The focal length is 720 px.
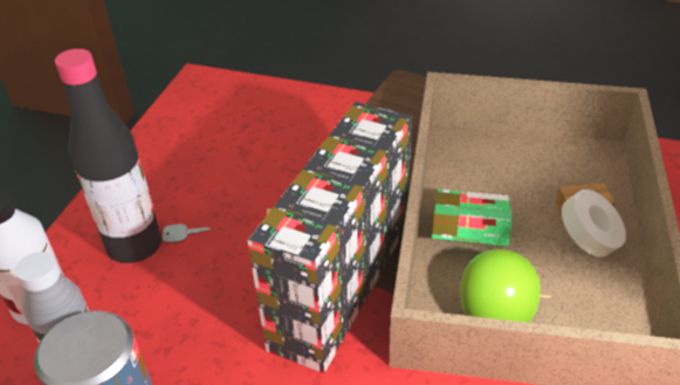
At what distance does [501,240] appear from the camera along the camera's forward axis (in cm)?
73.2

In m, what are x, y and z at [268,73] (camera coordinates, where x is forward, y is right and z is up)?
(2.658, -0.258, 0.434)

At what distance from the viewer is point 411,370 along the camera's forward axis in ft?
2.169

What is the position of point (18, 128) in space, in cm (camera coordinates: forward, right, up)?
(244.9, -106.6, 21.3)

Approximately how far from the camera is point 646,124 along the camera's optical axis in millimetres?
801

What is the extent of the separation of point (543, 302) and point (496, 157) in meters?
0.227

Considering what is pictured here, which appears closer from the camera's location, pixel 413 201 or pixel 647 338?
pixel 647 338

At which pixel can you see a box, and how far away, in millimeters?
[332, 235], 579 millimeters

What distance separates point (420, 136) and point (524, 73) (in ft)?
6.396

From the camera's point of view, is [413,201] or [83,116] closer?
[83,116]

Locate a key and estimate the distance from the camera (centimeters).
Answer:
(179, 233), 79.8 centimeters

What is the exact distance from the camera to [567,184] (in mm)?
838

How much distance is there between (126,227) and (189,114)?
26.8 cm

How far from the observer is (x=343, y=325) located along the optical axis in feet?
2.217

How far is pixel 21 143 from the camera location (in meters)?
2.388

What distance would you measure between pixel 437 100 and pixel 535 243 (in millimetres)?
234

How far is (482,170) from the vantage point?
86.1 cm

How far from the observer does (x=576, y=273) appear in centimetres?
73.7

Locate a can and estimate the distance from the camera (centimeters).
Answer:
(98, 383), 53.9 centimeters
